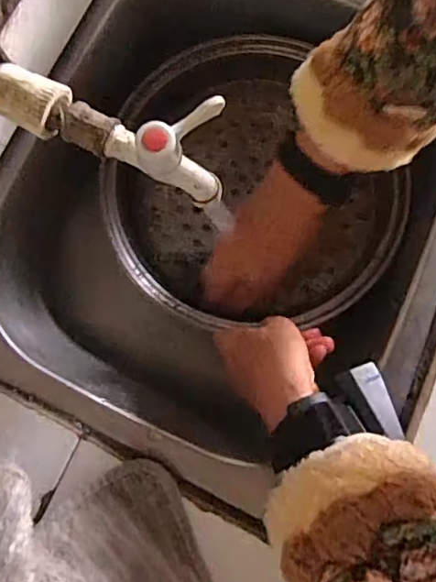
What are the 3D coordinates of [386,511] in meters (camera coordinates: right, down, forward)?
(0.083, 0.104, 0.298)

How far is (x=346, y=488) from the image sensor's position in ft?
0.993

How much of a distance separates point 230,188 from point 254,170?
30 mm

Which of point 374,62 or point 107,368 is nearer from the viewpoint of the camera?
point 374,62

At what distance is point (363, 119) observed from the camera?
13.20 inches

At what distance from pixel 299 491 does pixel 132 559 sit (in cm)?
11.3

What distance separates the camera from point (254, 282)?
1.546 ft

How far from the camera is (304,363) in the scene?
0.382 meters

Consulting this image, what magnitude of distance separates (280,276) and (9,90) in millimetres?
256

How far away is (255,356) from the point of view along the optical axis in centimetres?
40.0

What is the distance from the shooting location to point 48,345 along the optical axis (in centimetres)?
43.9

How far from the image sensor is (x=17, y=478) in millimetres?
342

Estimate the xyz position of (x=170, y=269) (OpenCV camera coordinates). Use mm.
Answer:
(-47, -27, 534)

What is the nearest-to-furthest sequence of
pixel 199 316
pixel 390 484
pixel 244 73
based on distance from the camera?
pixel 390 484 → pixel 199 316 → pixel 244 73

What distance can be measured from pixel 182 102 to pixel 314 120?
224 millimetres

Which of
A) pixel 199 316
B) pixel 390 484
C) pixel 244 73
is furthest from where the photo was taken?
pixel 244 73

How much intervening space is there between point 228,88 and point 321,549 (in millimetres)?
412

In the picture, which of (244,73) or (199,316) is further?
(244,73)

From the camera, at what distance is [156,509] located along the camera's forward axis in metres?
0.392

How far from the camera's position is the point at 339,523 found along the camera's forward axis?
29.8 centimetres

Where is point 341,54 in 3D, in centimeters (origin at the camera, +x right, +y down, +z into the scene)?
(8.1, -15.6, 33.1)

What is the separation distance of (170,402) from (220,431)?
47 mm
